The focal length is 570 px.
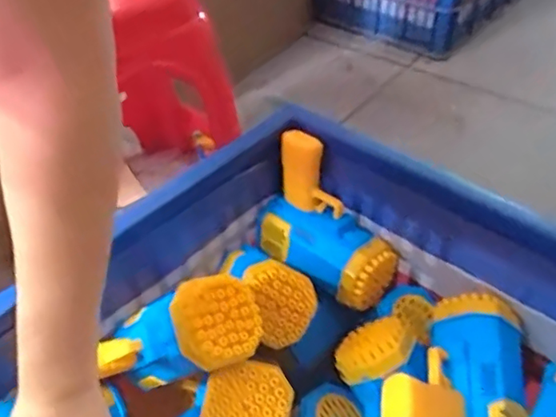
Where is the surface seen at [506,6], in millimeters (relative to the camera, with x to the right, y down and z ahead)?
(732, -644, 1913)

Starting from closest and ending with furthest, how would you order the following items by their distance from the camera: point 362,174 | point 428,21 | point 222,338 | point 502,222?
point 222,338 → point 502,222 → point 362,174 → point 428,21

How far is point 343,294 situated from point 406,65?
118.7cm

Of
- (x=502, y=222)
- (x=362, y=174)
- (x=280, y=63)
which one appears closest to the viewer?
(x=502, y=222)

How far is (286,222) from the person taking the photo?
25.84 inches

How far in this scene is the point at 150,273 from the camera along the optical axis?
0.57 meters

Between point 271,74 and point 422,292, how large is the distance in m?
1.29

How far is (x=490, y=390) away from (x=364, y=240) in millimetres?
203

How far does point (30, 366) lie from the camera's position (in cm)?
37.1

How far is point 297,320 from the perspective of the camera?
543mm

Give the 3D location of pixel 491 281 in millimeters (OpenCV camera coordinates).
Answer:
(212, 74, 576)

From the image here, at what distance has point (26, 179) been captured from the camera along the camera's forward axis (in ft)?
1.06

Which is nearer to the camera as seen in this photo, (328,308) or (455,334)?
(455,334)

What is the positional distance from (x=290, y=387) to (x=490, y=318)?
0.20 meters

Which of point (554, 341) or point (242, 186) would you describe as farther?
point (242, 186)

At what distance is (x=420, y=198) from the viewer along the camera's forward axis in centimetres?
58.2

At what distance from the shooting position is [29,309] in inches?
14.05

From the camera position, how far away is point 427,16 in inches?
60.91

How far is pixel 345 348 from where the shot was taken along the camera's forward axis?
56.7 cm

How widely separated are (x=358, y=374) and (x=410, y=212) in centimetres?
17.4

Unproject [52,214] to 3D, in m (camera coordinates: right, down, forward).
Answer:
(-0.131, 0.004, 0.330)

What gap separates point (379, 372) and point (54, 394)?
29.6cm

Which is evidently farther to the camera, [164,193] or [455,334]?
[164,193]
